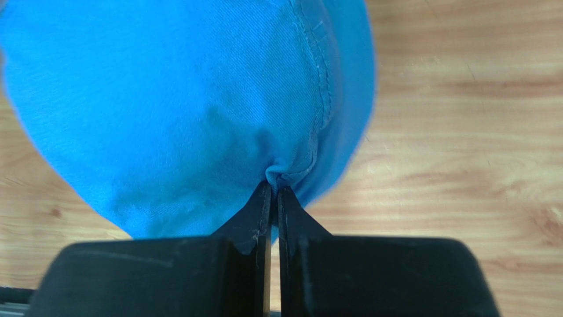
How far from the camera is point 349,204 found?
1.040 feet

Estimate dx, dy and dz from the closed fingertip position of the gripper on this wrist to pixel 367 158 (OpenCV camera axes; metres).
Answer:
(0.098, -0.016, 0.159)

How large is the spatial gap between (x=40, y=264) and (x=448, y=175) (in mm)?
556

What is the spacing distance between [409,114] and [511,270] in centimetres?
19.3

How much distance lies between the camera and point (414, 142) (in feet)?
0.978

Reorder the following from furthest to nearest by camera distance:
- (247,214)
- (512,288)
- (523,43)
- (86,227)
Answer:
(86,227), (512,288), (523,43), (247,214)

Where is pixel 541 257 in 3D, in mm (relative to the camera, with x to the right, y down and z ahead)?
(267, 101, 285)

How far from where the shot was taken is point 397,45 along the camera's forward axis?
0.293 m

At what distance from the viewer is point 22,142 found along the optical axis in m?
0.397

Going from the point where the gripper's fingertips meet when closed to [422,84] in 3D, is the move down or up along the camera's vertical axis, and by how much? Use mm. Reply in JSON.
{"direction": "up", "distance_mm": 93}

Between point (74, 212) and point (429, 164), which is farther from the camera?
point (74, 212)

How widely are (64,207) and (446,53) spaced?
51.2 cm

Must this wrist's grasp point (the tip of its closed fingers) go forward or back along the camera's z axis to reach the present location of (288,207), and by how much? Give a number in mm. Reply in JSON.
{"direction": "back", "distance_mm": 42}

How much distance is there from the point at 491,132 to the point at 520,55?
0.078 meters

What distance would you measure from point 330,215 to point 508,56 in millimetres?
239

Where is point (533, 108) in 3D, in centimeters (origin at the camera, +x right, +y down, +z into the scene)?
(25.0, -4.8, 27.4)

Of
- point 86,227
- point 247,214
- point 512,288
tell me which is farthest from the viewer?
point 86,227

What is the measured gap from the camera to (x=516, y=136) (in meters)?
0.279

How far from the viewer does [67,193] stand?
0.390 metres

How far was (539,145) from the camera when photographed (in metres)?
0.276

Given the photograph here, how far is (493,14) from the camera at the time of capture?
27.4 cm

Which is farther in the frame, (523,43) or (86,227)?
(86,227)

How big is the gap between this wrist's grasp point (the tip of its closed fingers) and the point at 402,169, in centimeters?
20.4

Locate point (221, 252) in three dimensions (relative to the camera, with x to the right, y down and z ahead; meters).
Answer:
(-0.007, 0.013, 0.037)

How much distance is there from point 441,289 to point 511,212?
0.341 metres

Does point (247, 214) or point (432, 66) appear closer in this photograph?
point (247, 214)

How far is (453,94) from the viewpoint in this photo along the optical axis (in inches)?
11.30
